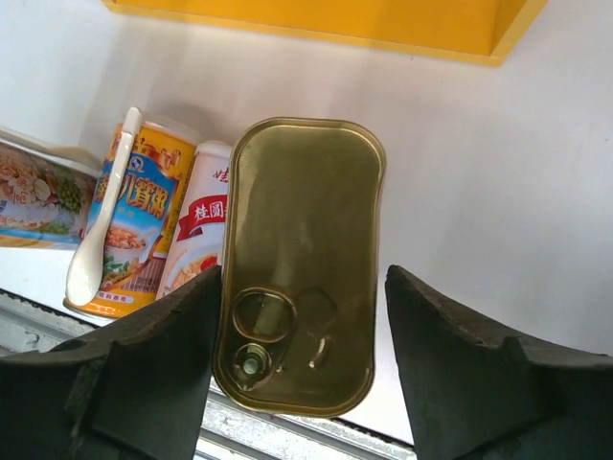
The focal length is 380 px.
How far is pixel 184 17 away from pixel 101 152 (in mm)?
141

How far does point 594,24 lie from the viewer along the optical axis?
0.972ft

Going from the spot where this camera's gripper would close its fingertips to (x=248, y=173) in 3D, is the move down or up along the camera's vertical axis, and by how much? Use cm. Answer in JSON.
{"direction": "up", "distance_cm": 3.7}

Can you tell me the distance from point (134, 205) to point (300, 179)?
16.8cm

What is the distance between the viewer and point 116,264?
0.249 m

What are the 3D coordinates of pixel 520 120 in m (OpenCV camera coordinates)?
(0.167, -0.087, 0.294)

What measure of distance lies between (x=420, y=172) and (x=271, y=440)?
0.240 m

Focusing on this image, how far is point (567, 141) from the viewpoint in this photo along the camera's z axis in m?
0.289

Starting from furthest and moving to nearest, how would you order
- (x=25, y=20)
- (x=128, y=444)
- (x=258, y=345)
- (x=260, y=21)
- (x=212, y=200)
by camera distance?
1. (x=25, y=20)
2. (x=260, y=21)
3. (x=212, y=200)
4. (x=258, y=345)
5. (x=128, y=444)

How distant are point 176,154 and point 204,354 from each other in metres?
0.184

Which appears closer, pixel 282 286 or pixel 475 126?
pixel 282 286

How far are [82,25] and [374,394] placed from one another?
41.4 cm

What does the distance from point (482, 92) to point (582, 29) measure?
0.307 ft

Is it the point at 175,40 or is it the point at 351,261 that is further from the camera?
the point at 175,40

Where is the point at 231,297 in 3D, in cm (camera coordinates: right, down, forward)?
(-2.7, 2.3, 12.9)

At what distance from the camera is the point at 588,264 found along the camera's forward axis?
0.911ft

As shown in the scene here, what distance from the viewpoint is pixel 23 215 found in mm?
227

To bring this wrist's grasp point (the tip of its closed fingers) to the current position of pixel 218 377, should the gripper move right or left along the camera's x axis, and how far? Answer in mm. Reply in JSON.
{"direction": "left", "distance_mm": 28}

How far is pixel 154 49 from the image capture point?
33.5 centimetres

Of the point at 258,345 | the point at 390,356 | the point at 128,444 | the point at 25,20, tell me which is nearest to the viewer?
the point at 128,444

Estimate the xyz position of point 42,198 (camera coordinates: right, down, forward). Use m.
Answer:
(-0.171, -0.020, 0.237)

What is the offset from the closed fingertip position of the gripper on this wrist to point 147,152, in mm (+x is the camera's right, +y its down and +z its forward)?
(-109, -70, 106)

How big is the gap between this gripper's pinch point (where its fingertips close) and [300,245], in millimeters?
24

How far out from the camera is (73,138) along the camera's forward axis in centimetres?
33.4

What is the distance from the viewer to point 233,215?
0.436 feet

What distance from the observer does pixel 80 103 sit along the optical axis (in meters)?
0.337

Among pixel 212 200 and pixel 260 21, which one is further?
pixel 260 21
